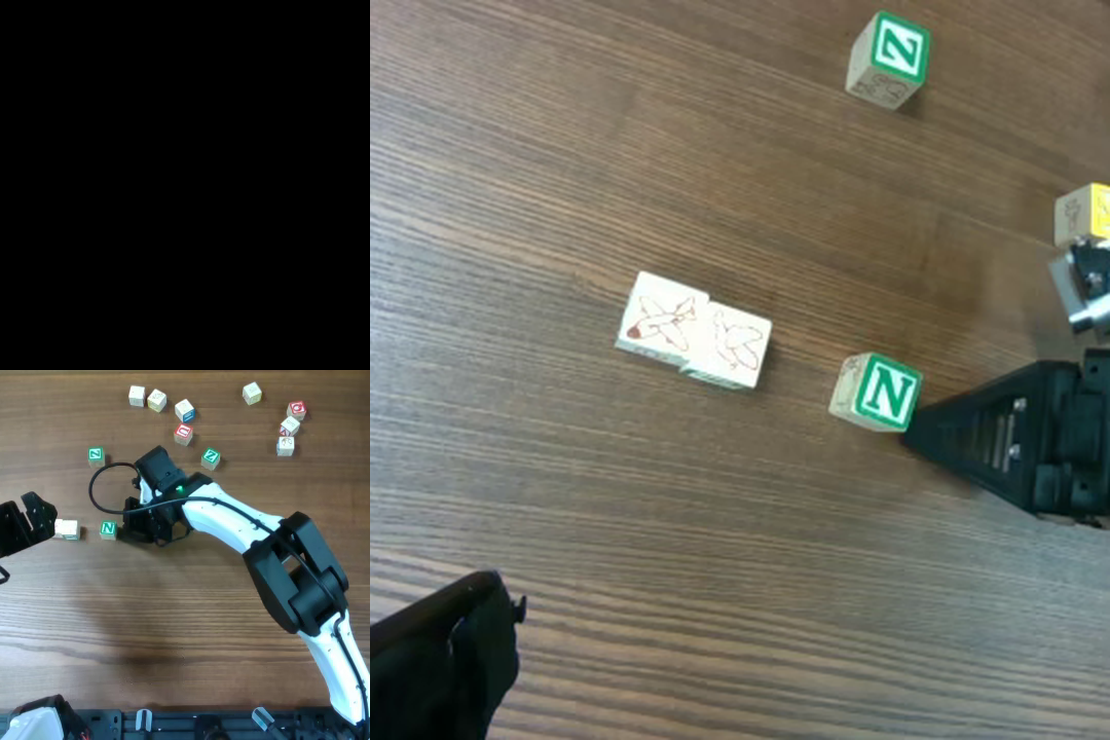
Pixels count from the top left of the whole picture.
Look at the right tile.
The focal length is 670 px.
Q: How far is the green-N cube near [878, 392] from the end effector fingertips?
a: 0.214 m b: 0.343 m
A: a: 0.214 m
